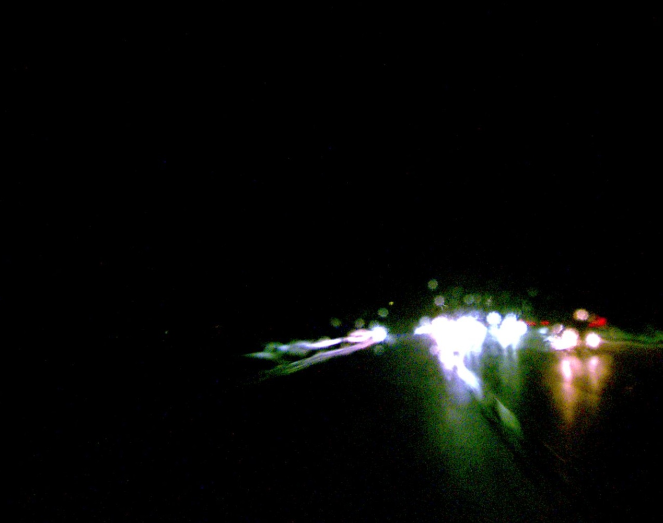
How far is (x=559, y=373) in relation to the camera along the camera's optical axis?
45.3 ft

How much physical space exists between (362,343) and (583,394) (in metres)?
19.8

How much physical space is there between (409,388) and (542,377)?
14.1 feet

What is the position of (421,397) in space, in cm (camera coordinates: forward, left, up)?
(1040, -201, -307)

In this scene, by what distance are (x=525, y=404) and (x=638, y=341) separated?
24823 mm

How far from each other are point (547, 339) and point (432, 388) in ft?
49.8

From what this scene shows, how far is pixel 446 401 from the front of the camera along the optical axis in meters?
9.72

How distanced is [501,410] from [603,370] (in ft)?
26.1

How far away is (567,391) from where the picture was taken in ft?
33.2

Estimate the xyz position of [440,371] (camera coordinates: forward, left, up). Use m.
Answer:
(15.62, -3.65, -3.70)

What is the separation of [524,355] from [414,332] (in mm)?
55063

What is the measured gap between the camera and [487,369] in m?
16.2

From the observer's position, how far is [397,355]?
25.9m

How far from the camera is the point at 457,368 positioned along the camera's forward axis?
55.6 ft

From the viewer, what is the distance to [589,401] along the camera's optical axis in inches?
351

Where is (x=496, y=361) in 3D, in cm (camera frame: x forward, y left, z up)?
(1917, -695, -414)

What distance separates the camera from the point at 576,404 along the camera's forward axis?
8.59m

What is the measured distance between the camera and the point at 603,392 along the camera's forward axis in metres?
9.68
